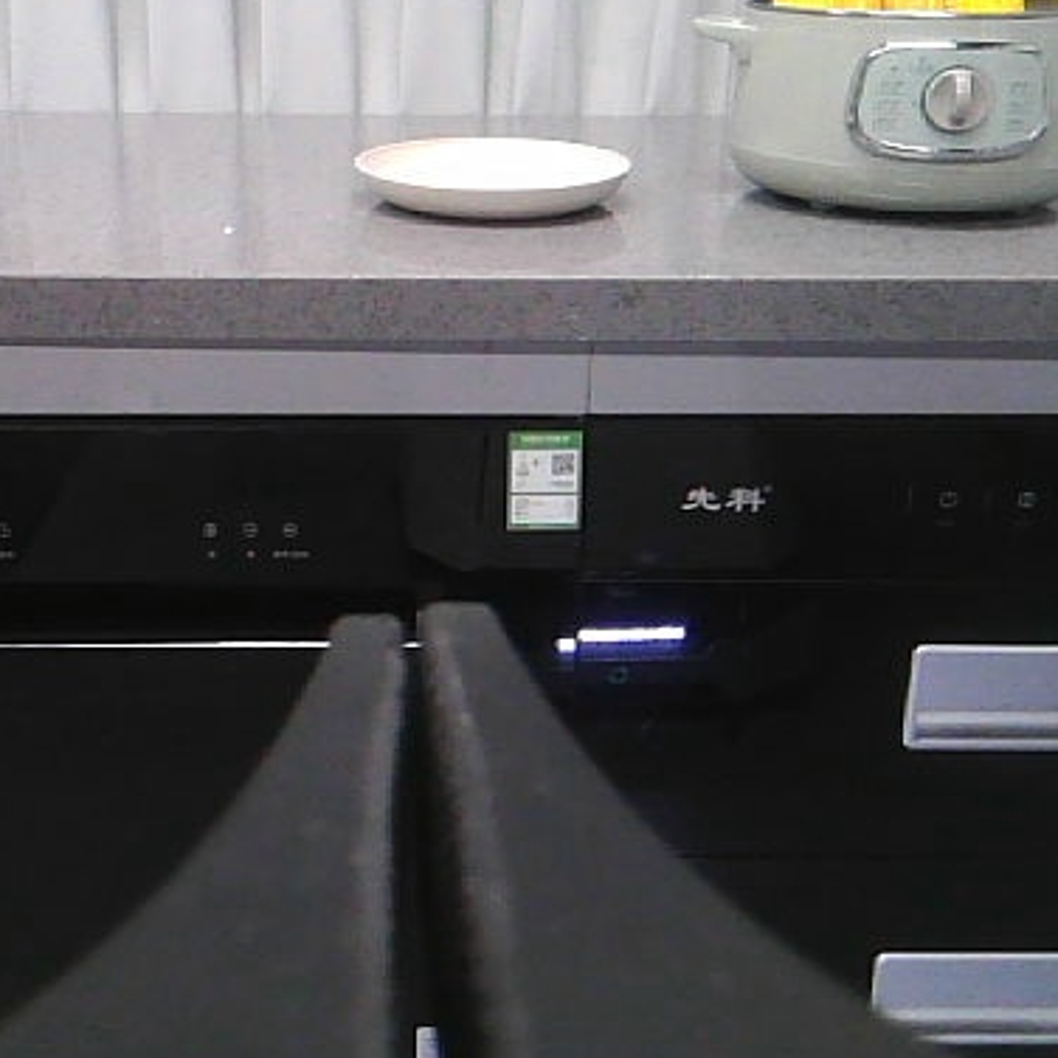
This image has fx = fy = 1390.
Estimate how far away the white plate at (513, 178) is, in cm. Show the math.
Physical size ≈ 17.2 cm
Edge pixels: (367, 178), (623, 178)
Size in pixels = 623 − 367 = 256 px
Distance = focal length × physical size ÷ size in pixels = 1390 × 17.2 ÷ 256 = 93.4 cm
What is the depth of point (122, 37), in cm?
139.7
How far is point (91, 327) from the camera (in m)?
0.808
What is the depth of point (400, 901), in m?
0.084
